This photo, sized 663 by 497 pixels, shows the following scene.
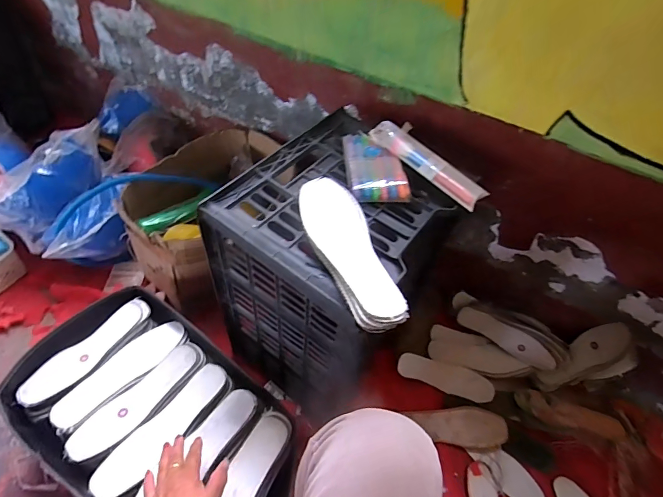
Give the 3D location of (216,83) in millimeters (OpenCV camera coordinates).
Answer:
(-283, -406, 953)

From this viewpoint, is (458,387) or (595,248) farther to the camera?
(458,387)

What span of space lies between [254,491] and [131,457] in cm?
20.4

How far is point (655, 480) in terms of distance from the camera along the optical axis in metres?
0.788

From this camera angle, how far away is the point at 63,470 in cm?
58.4

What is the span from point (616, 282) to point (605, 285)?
2.2 centimetres

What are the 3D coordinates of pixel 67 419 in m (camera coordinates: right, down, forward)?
(-0.422, 0.273, 0.633)

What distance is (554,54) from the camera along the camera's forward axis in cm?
59.3

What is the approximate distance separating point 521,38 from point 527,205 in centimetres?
29.8

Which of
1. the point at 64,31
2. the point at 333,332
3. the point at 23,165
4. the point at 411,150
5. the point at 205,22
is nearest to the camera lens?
the point at 333,332

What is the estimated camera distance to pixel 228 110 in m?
0.997

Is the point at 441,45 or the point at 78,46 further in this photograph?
the point at 78,46

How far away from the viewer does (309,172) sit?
593 mm

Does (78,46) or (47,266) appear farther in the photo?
(78,46)

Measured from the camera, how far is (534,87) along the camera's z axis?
2.056ft

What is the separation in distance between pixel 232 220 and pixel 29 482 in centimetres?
64.0

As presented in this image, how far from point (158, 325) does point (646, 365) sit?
3.395ft

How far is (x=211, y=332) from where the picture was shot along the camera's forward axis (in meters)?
0.895

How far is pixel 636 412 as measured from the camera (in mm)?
872

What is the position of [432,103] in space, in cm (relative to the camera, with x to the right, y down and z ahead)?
(18.6, -26.8, 71.1)

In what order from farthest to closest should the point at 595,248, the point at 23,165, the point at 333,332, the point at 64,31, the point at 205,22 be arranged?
the point at 64,31
the point at 23,165
the point at 205,22
the point at 595,248
the point at 333,332

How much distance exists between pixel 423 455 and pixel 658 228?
23.72 inches

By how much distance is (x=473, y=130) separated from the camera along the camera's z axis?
70.7 cm
